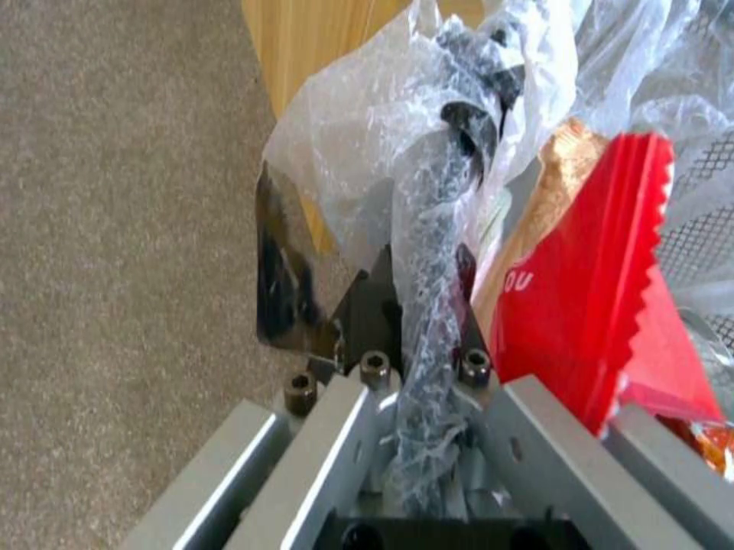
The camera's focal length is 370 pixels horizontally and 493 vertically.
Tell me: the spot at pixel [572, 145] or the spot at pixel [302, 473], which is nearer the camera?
The spot at pixel [302, 473] is closer.

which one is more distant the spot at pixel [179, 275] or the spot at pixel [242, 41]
Looks like the spot at pixel [242, 41].

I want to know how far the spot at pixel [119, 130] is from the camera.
39 cm, roughly.

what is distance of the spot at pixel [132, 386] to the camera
It's 32 cm away.

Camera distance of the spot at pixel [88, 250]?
34 cm, roughly.

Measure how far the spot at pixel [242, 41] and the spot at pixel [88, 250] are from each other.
roughly 27 cm

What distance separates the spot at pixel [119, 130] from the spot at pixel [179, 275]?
Around 15 cm.

